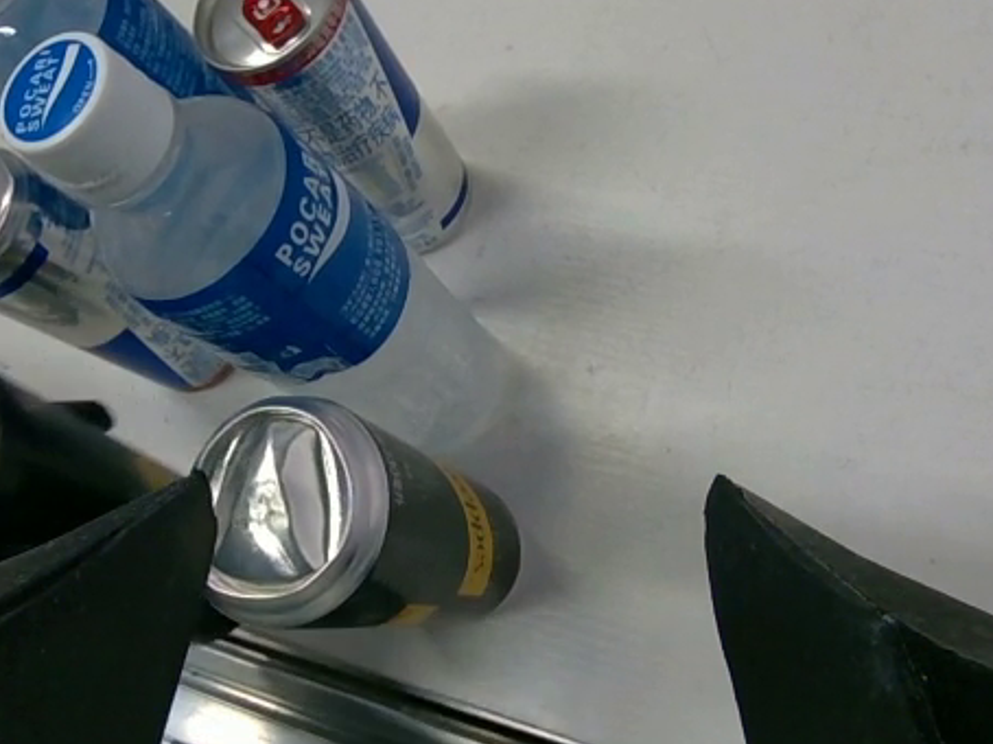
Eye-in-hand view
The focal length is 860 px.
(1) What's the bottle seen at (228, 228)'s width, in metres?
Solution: 0.056
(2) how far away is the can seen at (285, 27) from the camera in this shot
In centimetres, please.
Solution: 26.6
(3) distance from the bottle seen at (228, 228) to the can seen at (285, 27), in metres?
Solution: 0.098
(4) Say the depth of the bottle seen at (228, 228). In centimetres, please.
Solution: 20.4
